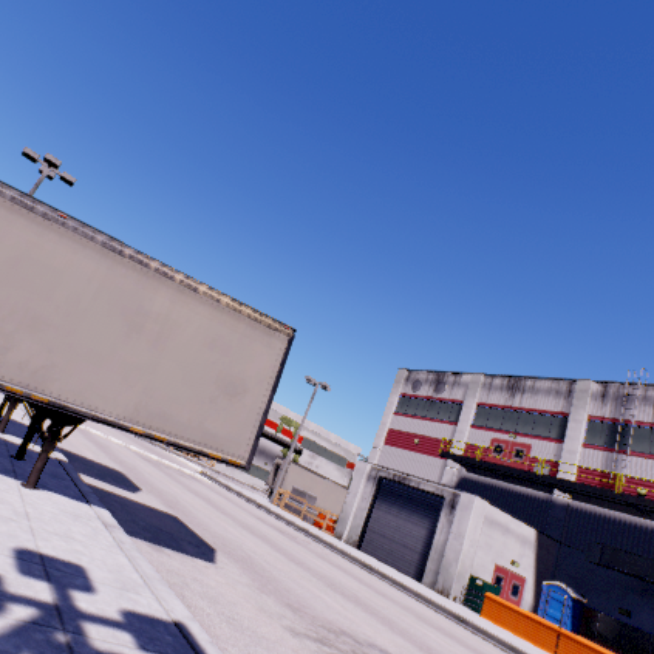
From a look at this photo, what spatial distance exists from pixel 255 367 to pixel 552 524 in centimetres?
2814

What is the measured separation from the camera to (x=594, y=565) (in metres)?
29.1

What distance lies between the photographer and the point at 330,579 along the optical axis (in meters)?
15.2

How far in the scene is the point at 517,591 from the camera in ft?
93.5

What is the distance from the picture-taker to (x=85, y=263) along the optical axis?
25.1ft

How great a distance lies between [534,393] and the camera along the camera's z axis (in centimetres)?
3629

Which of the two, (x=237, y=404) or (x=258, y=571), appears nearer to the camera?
(x=237, y=404)

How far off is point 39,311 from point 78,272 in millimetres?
834

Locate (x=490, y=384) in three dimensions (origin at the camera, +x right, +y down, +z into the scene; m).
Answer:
(12.15, 4.18, 39.22)

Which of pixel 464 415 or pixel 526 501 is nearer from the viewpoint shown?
pixel 526 501

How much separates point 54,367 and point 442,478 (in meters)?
34.7

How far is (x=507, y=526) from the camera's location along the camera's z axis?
28.1 metres

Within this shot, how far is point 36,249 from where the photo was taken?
7.22 metres

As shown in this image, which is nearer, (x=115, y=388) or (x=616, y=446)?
(x=115, y=388)

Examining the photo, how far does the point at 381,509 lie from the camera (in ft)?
102

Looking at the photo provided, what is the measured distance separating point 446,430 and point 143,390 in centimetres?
3485

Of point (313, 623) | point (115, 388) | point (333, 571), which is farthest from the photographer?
point (333, 571)

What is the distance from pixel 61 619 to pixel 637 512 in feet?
104

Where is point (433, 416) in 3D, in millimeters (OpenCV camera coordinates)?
(8409, 7129, 41876)

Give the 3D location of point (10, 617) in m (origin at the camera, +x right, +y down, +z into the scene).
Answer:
(-2.25, 2.05, 3.47)

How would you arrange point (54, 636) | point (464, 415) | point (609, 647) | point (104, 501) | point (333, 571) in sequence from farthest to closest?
point (464, 415), point (609, 647), point (333, 571), point (104, 501), point (54, 636)

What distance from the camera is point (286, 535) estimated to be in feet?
72.6

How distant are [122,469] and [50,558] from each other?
14229 millimetres
